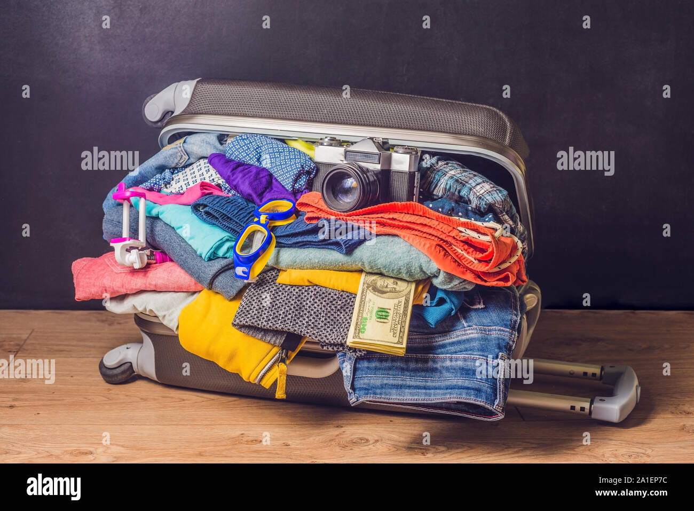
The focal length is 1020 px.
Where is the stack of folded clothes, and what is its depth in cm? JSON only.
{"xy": [322, 272], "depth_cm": 127.5}
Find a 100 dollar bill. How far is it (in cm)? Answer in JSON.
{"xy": [381, 314], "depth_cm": 122.6}
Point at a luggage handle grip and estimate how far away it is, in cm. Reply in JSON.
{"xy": [619, 394], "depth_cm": 134.9}
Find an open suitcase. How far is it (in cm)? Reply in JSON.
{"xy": [353, 124], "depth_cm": 134.6}
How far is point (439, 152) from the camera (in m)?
1.350
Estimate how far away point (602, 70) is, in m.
1.707
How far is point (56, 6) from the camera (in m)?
1.657
